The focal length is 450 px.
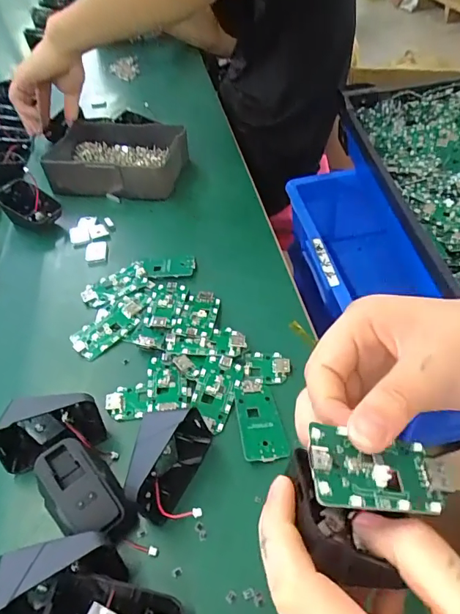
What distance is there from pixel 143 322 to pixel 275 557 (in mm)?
268

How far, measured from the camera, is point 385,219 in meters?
0.82

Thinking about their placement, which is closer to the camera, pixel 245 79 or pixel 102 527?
pixel 102 527

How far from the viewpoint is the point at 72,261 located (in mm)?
483

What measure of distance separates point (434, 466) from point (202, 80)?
2.605 feet

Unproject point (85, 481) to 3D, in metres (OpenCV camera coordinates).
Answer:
(-0.090, 0.108, 0.282)

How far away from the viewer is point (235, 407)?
0.34 m

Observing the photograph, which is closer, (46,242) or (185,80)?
(46,242)

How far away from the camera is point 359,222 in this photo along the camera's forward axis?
32.50 inches

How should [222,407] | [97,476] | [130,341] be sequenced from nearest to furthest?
[97,476] → [222,407] → [130,341]

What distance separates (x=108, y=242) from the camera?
49.9 cm

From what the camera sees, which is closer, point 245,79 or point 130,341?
point 130,341

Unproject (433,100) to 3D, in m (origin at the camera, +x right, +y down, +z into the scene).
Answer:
(0.332, -0.338, 0.743)

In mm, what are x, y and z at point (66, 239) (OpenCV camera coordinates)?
(-184, -75, 510)

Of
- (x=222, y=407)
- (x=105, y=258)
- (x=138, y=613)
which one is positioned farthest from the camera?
(x=105, y=258)

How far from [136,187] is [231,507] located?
1.300 feet

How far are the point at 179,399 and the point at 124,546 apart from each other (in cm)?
10.4

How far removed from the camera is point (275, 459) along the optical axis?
1.018 ft

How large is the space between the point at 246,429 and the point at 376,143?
55.3 cm

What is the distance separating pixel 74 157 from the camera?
625 millimetres

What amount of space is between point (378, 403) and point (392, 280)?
693 mm

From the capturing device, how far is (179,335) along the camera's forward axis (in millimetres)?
381

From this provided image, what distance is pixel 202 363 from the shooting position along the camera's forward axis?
0.36 meters
